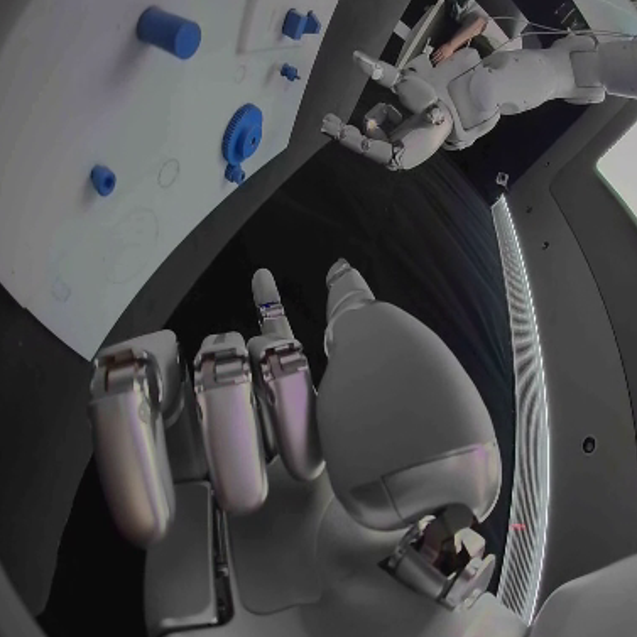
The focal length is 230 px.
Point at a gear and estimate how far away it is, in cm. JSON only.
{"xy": [242, 130], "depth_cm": 20.2}
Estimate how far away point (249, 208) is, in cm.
38.3
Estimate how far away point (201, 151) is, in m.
0.177
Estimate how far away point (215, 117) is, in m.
0.166
